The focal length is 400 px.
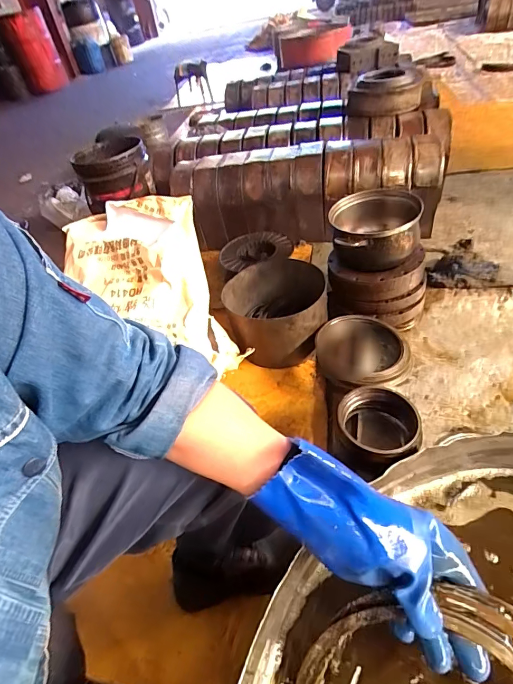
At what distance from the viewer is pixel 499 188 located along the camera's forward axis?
5.085ft

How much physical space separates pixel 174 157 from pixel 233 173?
41.0cm

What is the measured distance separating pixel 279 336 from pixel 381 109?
1117 millimetres

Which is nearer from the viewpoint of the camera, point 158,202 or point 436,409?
point 436,409

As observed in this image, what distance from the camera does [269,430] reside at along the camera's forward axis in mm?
369

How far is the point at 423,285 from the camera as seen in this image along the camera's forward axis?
3.223ft

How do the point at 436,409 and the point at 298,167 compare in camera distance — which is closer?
the point at 436,409

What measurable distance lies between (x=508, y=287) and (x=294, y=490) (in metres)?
0.97

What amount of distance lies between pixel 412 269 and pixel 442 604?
2.429 ft

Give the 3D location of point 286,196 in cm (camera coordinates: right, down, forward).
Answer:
(9.8, -47.2, 129.0)

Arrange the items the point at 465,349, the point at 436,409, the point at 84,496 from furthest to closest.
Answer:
the point at 465,349, the point at 436,409, the point at 84,496

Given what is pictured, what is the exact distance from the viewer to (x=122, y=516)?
407 millimetres

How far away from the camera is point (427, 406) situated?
844 millimetres

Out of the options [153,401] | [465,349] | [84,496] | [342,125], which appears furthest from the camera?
[342,125]

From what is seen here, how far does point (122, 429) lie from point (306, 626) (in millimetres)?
265

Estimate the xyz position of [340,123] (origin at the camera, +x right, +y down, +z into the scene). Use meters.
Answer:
(0.322, -0.839, 1.533)

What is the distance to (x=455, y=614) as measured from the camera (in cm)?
33.0

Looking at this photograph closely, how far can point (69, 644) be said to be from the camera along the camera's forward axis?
0.47 metres

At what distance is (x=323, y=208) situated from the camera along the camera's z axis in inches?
50.03

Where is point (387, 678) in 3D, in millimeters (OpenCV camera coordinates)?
(116, 299, 354)

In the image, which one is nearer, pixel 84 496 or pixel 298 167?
pixel 84 496

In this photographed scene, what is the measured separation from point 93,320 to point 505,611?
396mm

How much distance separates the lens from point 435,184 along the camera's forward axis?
119.1 cm
